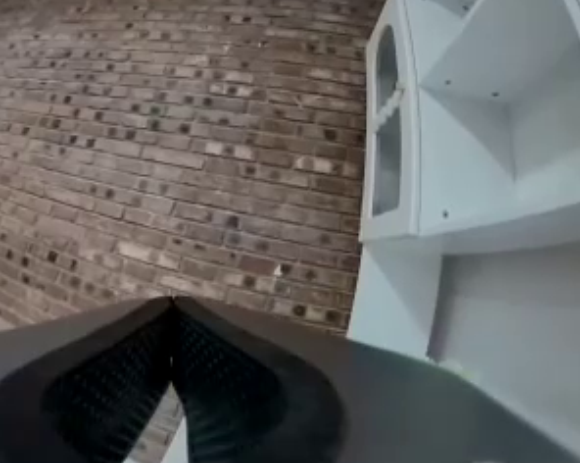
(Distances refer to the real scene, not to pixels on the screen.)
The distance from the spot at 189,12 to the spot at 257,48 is 36.0 cm.
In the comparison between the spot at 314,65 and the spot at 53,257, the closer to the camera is the spot at 53,257.
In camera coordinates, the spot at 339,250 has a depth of 98.6 cm.
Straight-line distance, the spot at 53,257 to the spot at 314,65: 119.7 cm.
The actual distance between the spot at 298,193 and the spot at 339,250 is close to 21.9 cm.
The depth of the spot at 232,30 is 98.2 cm.
